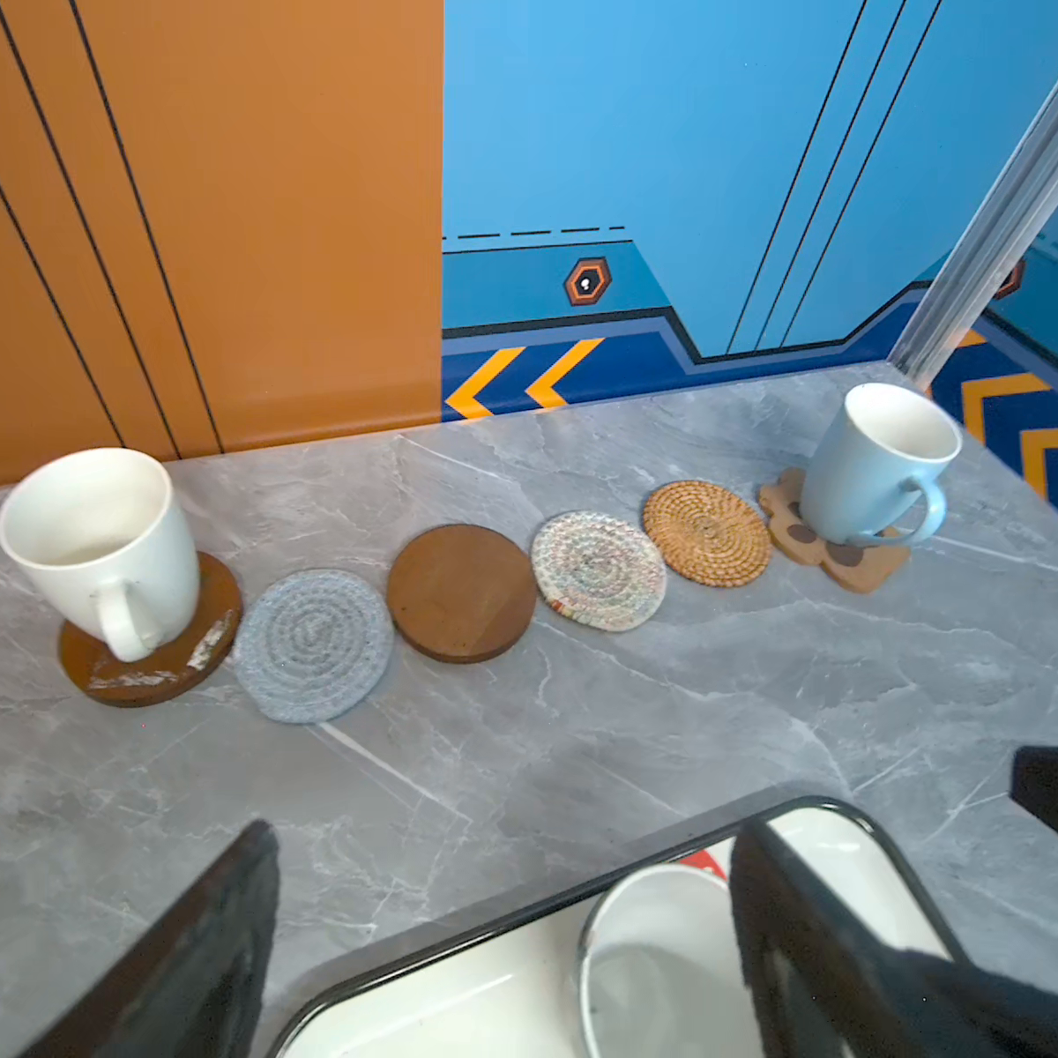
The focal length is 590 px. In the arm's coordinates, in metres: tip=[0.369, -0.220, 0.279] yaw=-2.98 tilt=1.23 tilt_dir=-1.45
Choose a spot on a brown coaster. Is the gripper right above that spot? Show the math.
Brown coaster: pixel (460, 582)
Where the gripper would land: (439, 1036)
Error right in the picture ≈ -0.001 m
Error up in the picture ≈ 0.241 m
Picture right, in the arm's axes = (cos(yaw), sin(yaw)) = (cos(-2.98), sin(-2.98)) = (-0.987, -0.161)
Picture up, in the arm's axes = (-sin(yaw), cos(yaw)) = (0.161, -0.987)
Move = error right × picture right + error up × picture up = -0.001 × (-0.987, -0.161) + 0.241 × (0.161, -0.987) = (0.040, -0.238) m
New position = tip + move = (0.369, -0.220) + (0.040, -0.238) = (0.409, -0.458) m
Distance to move = √(0.040² + (-0.238)²) = 0.241 m
Lined up (within 0.02 m)? 0.241 ≥ 0.02, so no
